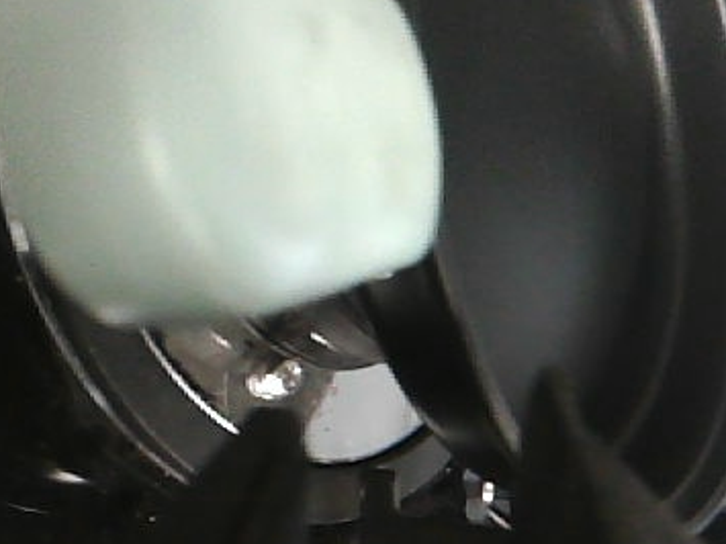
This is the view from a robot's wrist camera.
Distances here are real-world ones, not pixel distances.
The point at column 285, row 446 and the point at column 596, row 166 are 16.1 centimeters apart.
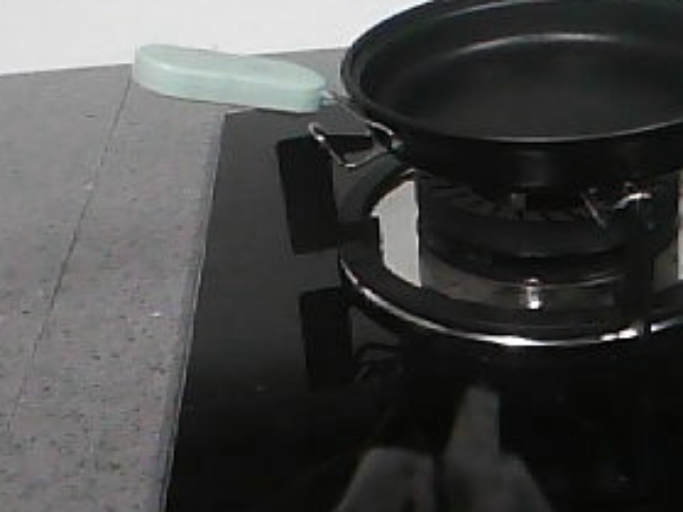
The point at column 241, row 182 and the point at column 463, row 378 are 20.7 centimeters apart.
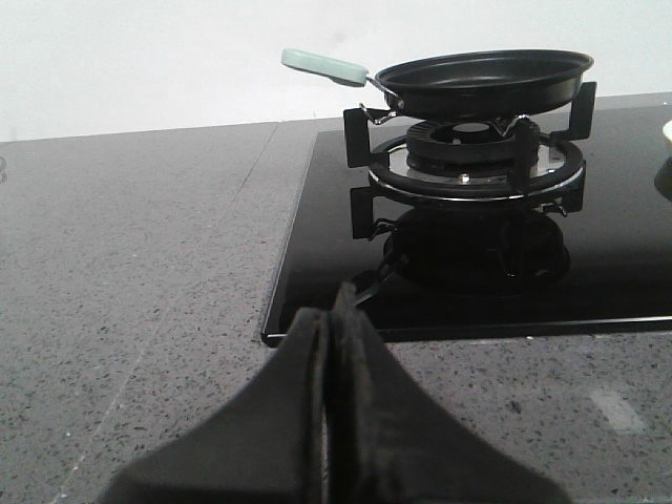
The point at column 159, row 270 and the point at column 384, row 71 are 25.3 centimeters apart.
